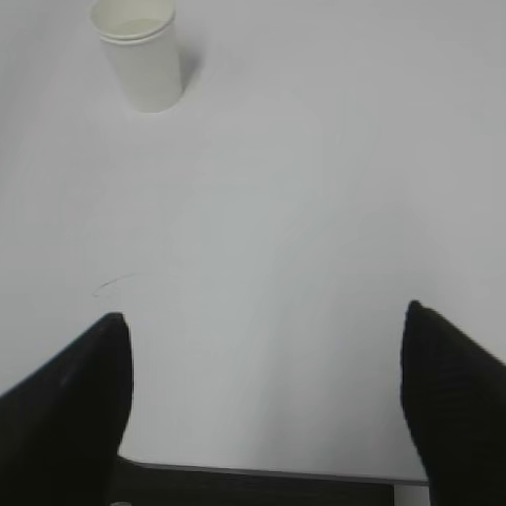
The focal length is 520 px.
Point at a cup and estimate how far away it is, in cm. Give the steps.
Location: (138, 58)
Endpoints: (108, 58), (177, 51)
Size in pixels = sqrt((177 - 108)^2 + (58 - 51)^2) = 69 px
Real size ≈ 6.0 cm
Distance from the camera = focal length * real size / size in pixels = 520 * 6.0 / 69 = 45.2 cm
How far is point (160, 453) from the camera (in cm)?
32.0
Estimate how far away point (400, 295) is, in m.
0.371
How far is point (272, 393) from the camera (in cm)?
33.7
